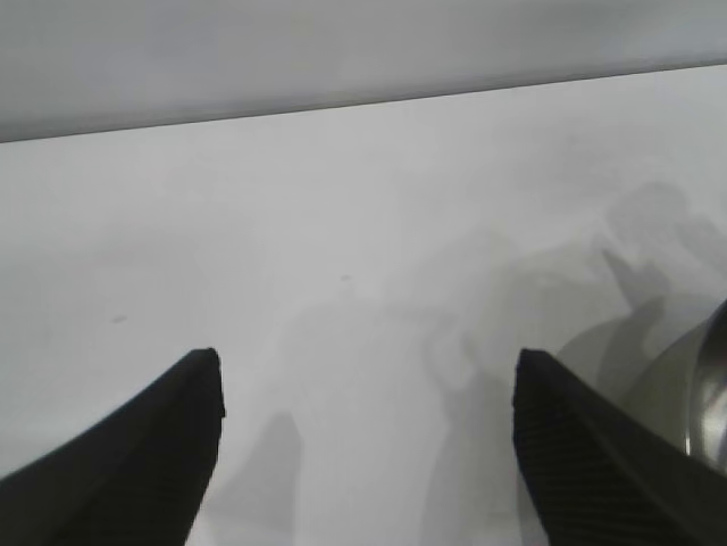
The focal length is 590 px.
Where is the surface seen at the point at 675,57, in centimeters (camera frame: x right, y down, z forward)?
(29.2, -19.2, 56.7)

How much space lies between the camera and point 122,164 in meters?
0.290

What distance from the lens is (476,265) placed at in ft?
1.157

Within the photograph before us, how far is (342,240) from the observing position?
0.322 metres

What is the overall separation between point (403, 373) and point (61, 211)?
0.178 metres

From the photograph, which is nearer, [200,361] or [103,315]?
[200,361]

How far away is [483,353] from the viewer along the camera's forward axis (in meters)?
0.324

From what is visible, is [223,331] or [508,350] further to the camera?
[508,350]

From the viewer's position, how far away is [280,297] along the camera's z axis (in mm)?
290

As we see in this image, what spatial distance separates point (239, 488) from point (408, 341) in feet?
0.365

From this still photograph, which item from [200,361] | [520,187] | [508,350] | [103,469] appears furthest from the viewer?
[520,187]

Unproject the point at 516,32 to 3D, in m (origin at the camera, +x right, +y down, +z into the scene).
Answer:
(0.102, -0.158, 0.413)

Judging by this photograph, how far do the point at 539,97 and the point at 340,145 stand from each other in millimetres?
195

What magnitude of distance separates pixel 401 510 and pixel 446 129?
9.70 inches

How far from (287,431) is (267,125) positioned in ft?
0.569

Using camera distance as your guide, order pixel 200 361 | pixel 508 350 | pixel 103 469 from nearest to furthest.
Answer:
pixel 103 469
pixel 200 361
pixel 508 350

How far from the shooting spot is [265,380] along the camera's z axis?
0.877 ft

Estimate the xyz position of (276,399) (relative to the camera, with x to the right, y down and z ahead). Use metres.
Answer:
(-0.043, 0.064, 0.265)

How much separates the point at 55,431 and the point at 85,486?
0.587 ft

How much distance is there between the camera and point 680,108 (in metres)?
0.543

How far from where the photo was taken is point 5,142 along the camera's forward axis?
27.6cm

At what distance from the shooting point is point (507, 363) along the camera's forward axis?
1.074 ft

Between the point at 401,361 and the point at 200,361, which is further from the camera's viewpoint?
the point at 401,361
